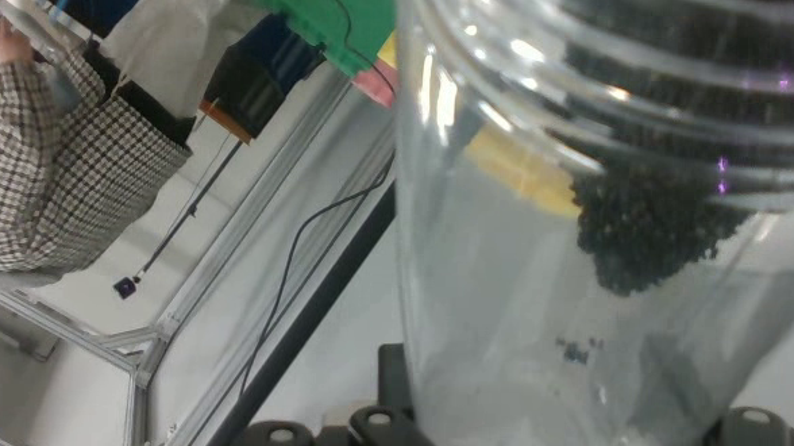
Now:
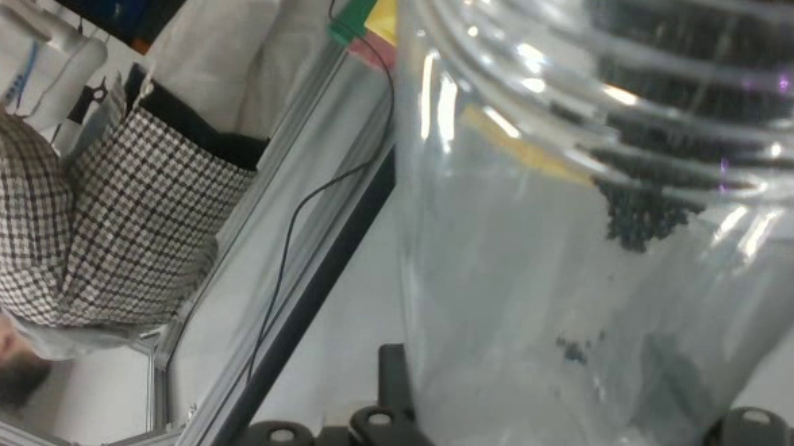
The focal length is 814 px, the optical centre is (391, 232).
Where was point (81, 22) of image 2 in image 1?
[91, 35]
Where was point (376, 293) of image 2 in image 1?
[366, 322]
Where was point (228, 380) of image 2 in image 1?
[211, 401]
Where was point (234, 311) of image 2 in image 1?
[221, 332]
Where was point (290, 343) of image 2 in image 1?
[287, 359]
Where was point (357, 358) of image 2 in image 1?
[343, 386]
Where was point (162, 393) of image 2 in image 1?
[142, 411]
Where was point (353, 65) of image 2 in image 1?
[356, 97]
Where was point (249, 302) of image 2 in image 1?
[237, 323]
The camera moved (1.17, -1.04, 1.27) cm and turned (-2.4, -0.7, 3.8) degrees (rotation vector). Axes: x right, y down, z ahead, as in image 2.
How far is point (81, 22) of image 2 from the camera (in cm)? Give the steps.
Same point in image 1: (91, 35)
Lens distortion: small
Without the rotation = (91, 35) rotated by (2.4, 0.7, -3.8) degrees = (86, 20)
Disparity in x = 86 − 81 = 5 px, too small to triangulate
Estimated depth ≈ 246.3 cm
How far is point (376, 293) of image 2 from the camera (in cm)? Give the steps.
Same point in image 1: (366, 322)
Lens distortion: small
Without the rotation = (366, 322) rotated by (2.4, 0.7, -3.8) degrees = (381, 289)
Disparity in x = 381 − 376 = 5 px, too small to triangulate
Estimated depth ≈ 169.8 cm
